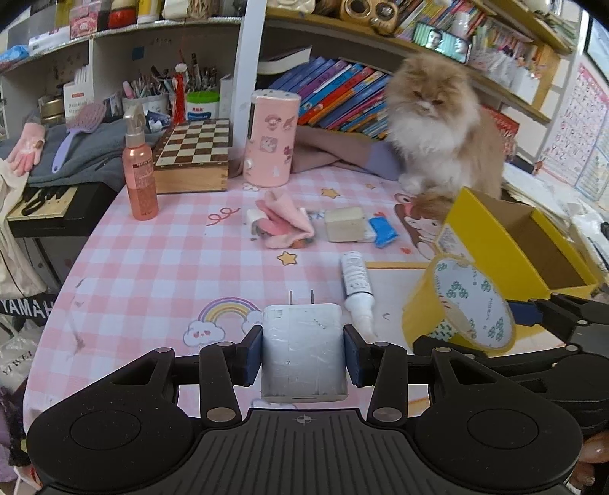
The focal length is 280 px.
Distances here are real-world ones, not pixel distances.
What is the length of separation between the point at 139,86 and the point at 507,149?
115.5 cm

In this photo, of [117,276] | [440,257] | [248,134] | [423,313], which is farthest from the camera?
[248,134]

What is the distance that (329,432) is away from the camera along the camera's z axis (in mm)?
55

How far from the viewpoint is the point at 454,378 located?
0.234 feet

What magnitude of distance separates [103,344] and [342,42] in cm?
88.2

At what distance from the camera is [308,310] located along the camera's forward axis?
0.14 meters

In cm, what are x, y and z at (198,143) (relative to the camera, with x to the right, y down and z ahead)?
(-21.1, -23.4, 49.4)

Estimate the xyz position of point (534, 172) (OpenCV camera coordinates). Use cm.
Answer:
(79.5, -31.3, 71.0)

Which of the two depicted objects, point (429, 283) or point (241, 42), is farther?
point (241, 42)

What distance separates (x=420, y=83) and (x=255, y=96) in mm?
294

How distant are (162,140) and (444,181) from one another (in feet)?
1.93

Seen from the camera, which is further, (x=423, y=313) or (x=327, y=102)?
(x=327, y=102)

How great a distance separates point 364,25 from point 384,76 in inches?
6.86

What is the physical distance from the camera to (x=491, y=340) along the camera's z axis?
0.18 meters

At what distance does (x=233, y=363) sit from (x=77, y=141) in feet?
2.05

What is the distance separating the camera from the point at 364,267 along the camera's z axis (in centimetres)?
34.5

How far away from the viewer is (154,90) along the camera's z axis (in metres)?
0.60

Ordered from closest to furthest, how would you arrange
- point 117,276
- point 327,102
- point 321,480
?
point 321,480 < point 117,276 < point 327,102

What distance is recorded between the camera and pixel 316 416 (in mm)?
60

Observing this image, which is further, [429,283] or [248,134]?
[248,134]

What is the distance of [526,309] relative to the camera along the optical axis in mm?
170

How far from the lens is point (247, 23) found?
416 millimetres

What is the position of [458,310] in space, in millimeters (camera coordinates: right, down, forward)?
(133, 42, 220)
